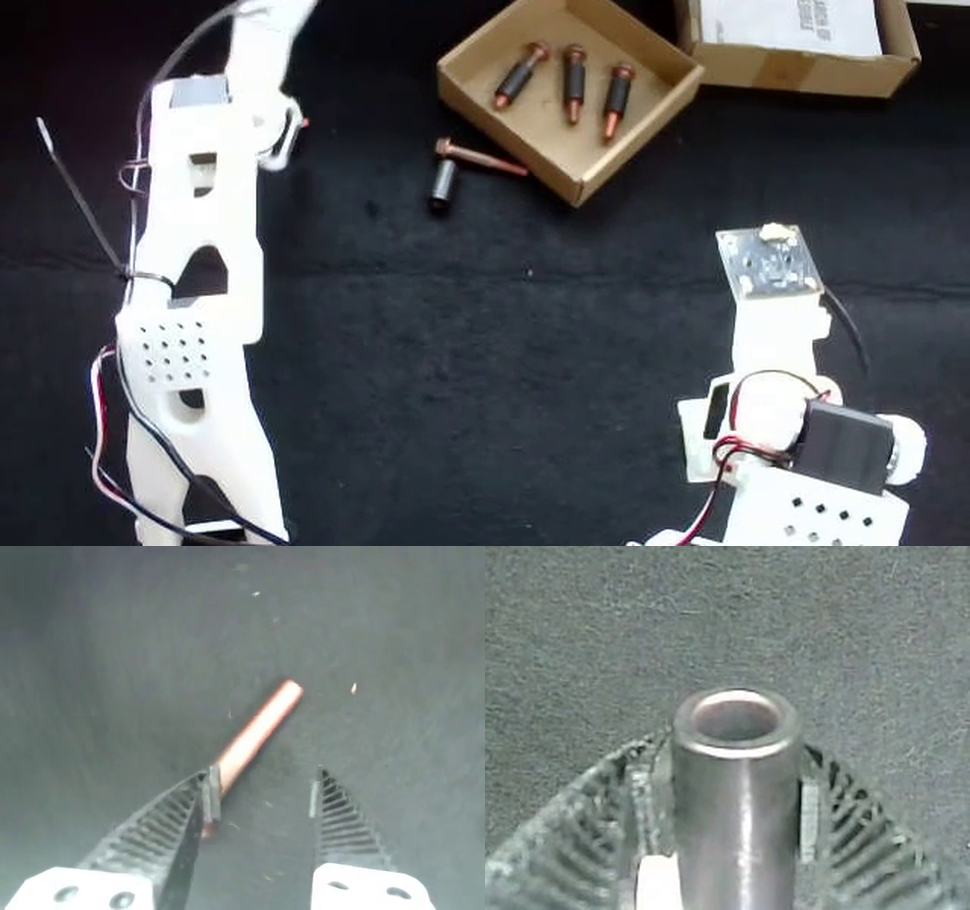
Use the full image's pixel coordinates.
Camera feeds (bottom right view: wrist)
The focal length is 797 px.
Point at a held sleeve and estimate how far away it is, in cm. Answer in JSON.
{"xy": [737, 833], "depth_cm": 12.0}
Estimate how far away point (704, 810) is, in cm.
12.0
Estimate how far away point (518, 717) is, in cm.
23.4
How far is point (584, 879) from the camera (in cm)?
9.8
